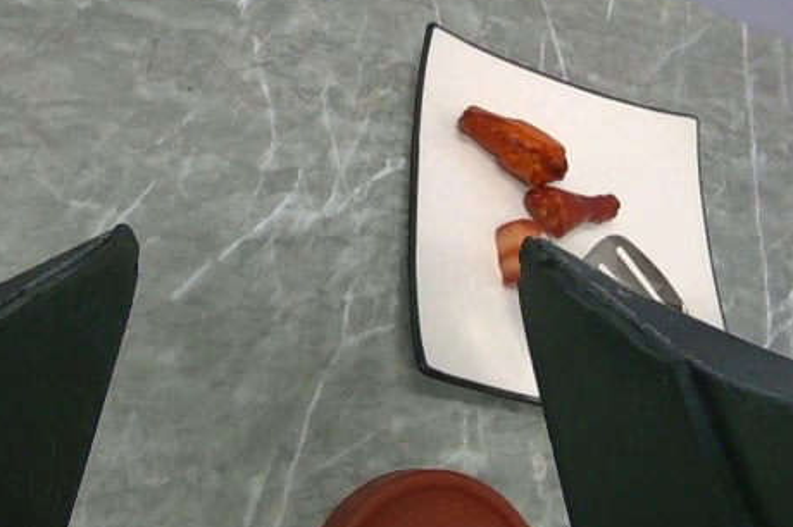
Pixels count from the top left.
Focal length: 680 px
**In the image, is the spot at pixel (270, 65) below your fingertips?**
No.

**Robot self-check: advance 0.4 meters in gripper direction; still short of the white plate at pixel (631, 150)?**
No

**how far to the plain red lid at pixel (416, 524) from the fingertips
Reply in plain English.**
From the end effector fingertips to the plain red lid at pixel (416, 524) it is 0.191 meters.

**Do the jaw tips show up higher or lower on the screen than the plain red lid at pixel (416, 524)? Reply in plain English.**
In the photo, the jaw tips appear higher than the plain red lid at pixel (416, 524).

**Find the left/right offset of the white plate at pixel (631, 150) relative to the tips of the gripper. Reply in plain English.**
The side offset from the fingertips to the white plate at pixel (631, 150) works out to 0.188 meters right.

